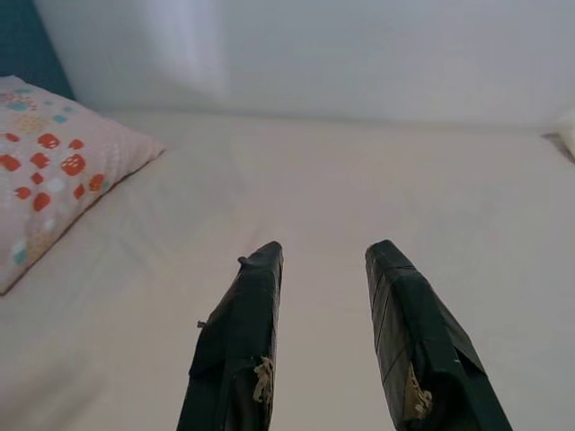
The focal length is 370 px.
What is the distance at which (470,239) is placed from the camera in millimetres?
588

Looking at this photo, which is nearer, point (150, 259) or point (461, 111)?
point (150, 259)

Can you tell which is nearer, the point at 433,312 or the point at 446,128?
the point at 433,312

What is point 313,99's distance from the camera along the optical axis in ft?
3.003

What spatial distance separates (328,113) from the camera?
0.930m

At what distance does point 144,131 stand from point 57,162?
0.317 m

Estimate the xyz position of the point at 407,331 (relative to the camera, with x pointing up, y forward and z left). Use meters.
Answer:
(-0.022, 0.068, -0.022)

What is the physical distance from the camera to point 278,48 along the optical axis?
86.0cm

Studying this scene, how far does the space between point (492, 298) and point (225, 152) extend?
0.591 meters

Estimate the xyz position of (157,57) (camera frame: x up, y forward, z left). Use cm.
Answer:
(39.4, 92.5, 33.0)

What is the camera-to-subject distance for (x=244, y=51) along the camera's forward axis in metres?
0.879

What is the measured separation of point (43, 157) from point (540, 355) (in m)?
0.784

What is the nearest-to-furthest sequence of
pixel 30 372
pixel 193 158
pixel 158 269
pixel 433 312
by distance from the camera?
1. pixel 433 312
2. pixel 30 372
3. pixel 158 269
4. pixel 193 158

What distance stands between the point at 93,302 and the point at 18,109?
16.02 inches

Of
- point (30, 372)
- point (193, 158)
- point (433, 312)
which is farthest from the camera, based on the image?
point (193, 158)

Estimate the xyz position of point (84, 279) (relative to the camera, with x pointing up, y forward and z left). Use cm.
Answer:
(-10.1, 55.4, 30.9)

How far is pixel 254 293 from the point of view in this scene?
0.248 ft

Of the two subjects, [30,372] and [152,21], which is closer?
[30,372]

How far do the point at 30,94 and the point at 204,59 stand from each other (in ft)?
1.259

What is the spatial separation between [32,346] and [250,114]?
70.1cm

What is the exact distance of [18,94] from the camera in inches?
27.53

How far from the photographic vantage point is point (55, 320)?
1.628ft

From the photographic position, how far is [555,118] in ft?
2.761
